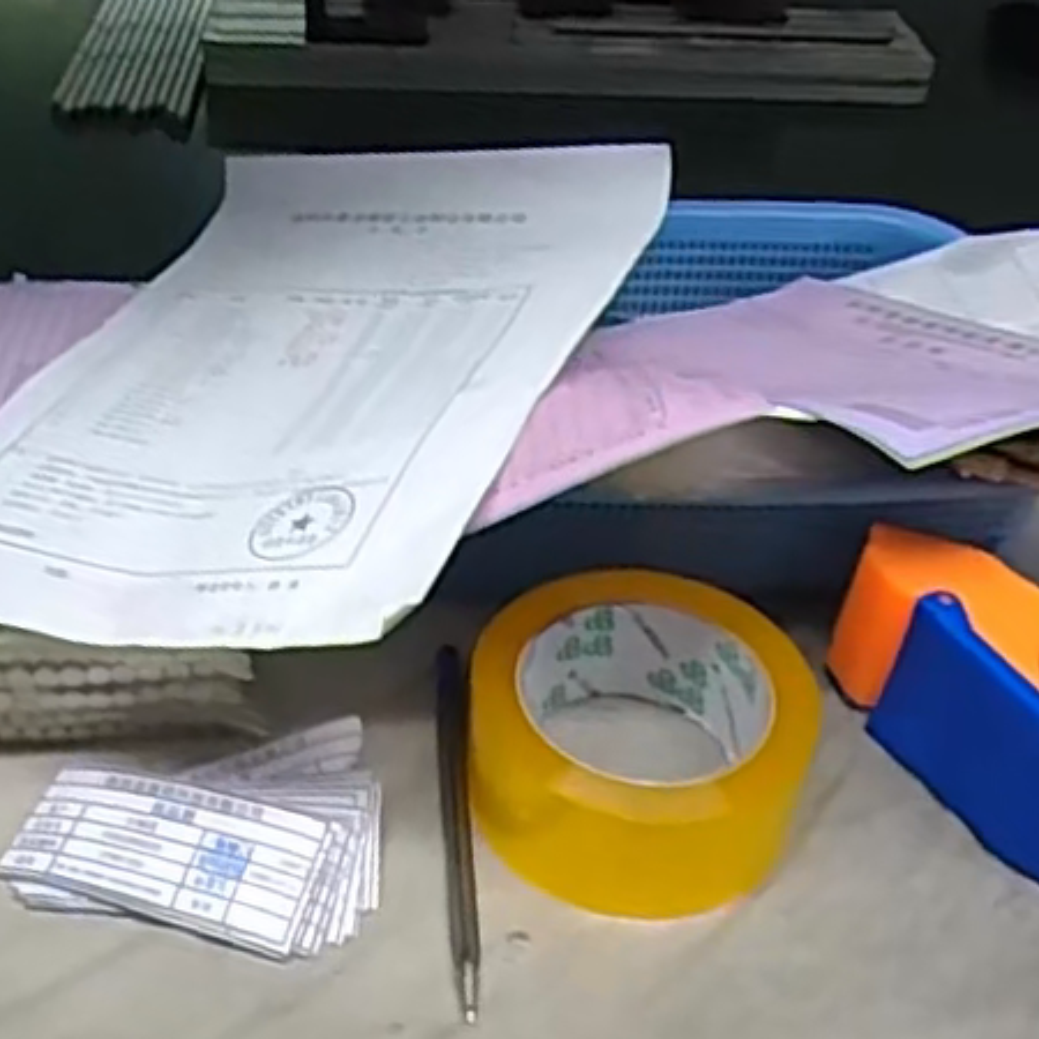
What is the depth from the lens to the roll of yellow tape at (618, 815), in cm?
43.0
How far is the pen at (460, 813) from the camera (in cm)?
43.8
